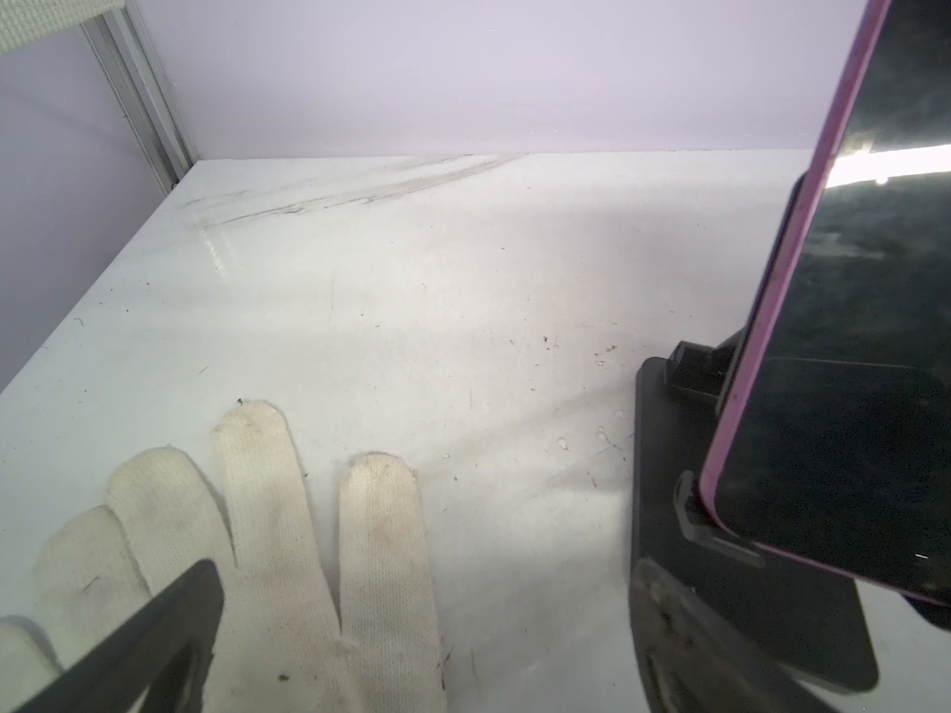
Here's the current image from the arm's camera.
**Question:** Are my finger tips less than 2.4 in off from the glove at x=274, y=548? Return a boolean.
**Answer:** False

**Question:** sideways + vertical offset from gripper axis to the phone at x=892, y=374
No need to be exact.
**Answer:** Right by 11 cm and up by 4 cm.

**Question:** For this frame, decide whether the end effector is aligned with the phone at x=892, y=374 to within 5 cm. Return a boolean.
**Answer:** False

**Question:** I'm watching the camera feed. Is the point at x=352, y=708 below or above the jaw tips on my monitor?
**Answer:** Below.

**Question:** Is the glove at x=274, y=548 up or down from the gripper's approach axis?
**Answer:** Down.

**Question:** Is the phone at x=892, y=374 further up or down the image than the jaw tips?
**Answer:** Up.

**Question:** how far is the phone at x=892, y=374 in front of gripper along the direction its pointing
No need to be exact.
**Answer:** 2 cm.

